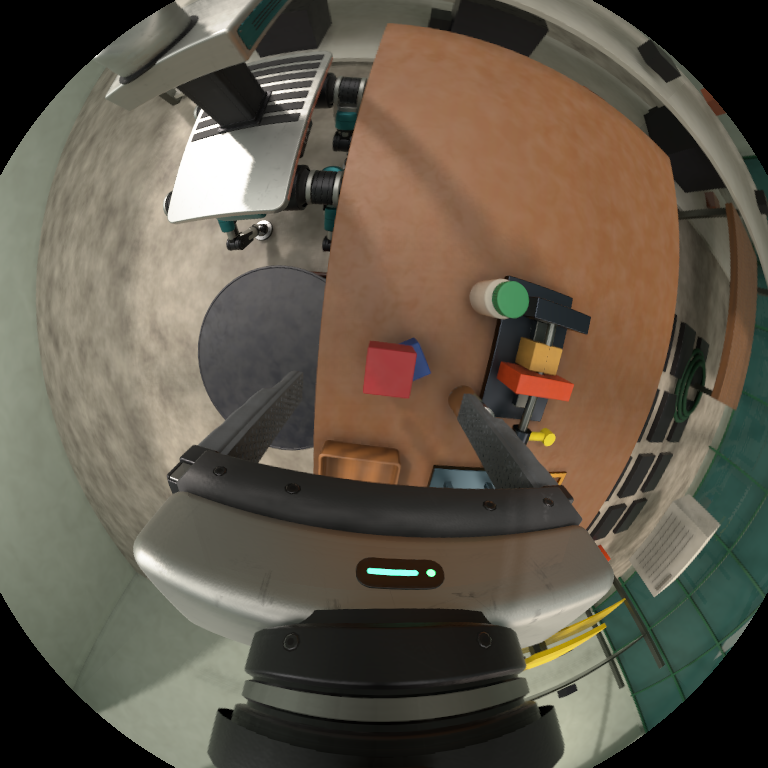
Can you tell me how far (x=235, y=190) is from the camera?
41.1 cm

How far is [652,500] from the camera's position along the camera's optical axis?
5.817 ft

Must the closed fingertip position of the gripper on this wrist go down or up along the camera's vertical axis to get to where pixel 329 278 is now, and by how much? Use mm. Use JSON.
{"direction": "up", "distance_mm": 172}

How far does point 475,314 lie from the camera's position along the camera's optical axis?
1.295 ft

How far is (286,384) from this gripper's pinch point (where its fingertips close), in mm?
76

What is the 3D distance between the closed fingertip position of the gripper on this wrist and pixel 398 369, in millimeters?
117

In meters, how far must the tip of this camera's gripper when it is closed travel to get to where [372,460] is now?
0.245

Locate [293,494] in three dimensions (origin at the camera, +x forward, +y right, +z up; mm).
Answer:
(65, -25, -30)

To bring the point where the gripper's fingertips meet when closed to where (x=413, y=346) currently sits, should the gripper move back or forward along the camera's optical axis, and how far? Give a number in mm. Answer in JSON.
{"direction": "forward", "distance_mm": 153}

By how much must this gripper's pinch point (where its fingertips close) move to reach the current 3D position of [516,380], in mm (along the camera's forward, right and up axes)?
(136, 191, 15)

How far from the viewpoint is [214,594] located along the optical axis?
3.2 centimetres

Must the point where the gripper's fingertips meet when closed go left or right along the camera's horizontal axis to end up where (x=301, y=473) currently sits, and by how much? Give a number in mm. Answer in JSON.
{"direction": "left", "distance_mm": 24}

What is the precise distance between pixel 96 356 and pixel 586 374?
277.4 centimetres

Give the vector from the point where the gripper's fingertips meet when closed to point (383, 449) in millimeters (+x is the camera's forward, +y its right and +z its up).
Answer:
(251, 0, -106)

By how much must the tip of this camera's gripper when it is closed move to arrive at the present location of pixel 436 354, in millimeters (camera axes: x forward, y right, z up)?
(208, 85, 58)

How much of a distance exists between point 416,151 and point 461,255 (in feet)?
0.643

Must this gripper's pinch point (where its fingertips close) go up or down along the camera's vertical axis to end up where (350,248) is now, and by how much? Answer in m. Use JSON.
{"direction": "up", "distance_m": 0.215}

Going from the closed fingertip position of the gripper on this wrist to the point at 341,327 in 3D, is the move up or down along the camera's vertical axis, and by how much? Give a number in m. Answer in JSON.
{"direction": "up", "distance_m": 0.098}

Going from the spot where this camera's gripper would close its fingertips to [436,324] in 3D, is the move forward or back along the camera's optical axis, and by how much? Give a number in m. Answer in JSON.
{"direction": "forward", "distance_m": 0.192}

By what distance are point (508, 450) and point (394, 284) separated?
319 millimetres
